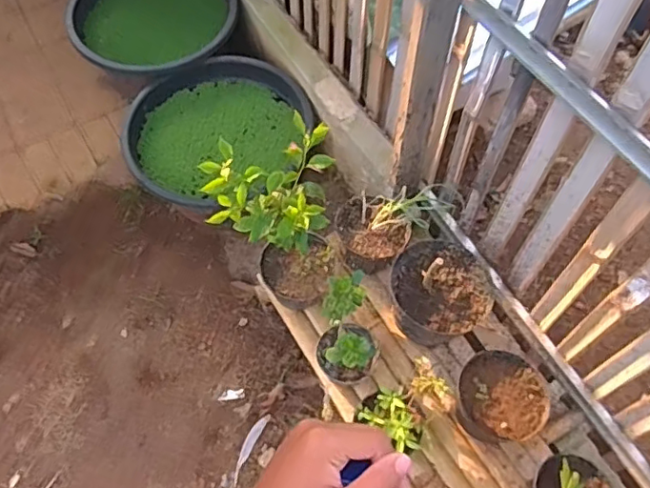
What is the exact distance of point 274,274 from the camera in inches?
51.07

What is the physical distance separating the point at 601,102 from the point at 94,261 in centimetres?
145.7

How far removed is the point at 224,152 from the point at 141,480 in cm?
87.0

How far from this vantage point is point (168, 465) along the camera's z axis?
145.0cm

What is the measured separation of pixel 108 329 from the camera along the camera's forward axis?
1645 mm

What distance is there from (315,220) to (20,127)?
133.4 cm

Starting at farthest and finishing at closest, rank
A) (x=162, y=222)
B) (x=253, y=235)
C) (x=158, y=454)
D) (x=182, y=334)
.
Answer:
(x=162, y=222)
(x=182, y=334)
(x=158, y=454)
(x=253, y=235)

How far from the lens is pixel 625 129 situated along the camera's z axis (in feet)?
2.762

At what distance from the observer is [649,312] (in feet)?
3.231

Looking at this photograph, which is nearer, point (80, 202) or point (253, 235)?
point (253, 235)

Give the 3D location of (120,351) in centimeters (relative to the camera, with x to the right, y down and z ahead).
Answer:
(-56.8, 29.8, 160.0)

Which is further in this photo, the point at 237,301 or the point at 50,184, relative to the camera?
the point at 50,184

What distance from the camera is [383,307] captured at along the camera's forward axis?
1388 mm

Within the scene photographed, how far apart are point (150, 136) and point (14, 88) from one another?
647mm

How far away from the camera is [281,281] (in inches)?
50.76

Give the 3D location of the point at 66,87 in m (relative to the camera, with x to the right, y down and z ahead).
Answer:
(-0.908, -0.550, 2.019)

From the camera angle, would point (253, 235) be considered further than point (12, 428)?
No

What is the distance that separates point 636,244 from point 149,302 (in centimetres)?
126.8

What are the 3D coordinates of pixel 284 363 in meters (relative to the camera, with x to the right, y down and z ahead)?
(-0.109, 0.322, 1.551)

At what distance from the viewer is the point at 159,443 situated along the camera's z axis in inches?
58.03

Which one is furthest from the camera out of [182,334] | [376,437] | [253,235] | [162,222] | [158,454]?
[162,222]

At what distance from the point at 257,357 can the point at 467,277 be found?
2.057 feet

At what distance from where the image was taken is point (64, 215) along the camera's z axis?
1834 millimetres
